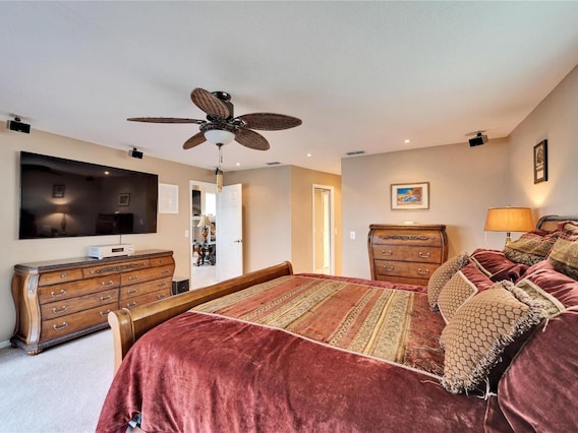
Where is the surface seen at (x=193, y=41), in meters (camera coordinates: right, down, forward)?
(-0.57, -1.04, 1.56)

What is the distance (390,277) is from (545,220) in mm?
1852

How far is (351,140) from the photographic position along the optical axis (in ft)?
11.9

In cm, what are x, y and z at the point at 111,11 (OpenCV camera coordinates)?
(-91, -105, 133)

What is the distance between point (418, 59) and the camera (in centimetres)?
183

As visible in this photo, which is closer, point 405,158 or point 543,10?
point 543,10

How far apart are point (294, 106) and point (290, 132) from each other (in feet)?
2.42

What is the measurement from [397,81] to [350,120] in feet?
2.60

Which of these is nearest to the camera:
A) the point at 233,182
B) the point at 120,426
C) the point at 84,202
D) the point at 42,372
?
the point at 120,426

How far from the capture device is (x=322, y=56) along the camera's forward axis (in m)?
1.76

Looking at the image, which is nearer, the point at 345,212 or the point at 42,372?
the point at 42,372

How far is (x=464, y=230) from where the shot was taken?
154 inches

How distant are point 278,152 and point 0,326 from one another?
3.94 m

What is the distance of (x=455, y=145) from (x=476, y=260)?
102 inches

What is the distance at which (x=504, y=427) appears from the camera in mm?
814

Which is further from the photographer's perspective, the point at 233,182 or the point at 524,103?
the point at 233,182

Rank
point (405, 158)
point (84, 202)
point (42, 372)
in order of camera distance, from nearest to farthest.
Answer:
point (42, 372)
point (84, 202)
point (405, 158)

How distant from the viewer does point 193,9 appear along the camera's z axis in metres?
1.33

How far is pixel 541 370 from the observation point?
80cm

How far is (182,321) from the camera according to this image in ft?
4.98

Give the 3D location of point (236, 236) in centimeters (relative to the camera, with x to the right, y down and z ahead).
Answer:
(-106, 40, 531)

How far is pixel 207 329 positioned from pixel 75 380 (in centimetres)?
178

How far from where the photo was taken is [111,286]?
10.7ft
